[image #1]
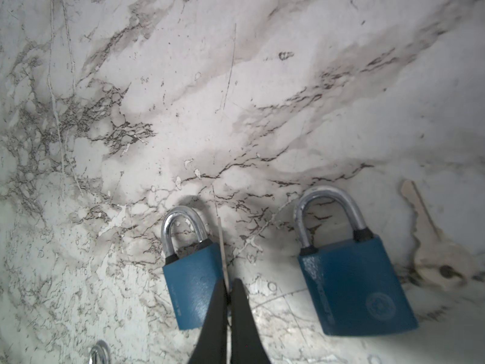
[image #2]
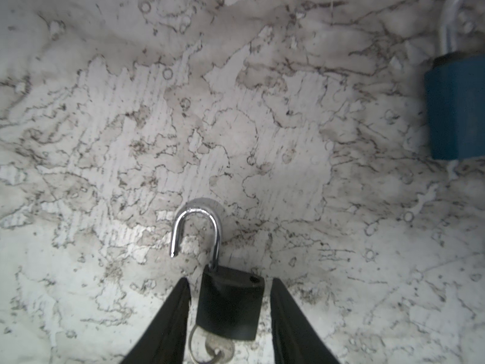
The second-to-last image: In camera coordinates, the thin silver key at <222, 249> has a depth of 13.2 cm.
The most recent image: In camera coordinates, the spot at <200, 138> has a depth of 10.2 cm.
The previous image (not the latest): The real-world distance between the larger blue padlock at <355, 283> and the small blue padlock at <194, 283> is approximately 8.6 cm.
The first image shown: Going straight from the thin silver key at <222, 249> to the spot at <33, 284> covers 28.8 cm.
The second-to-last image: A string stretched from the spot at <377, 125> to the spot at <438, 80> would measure 2.7 cm.
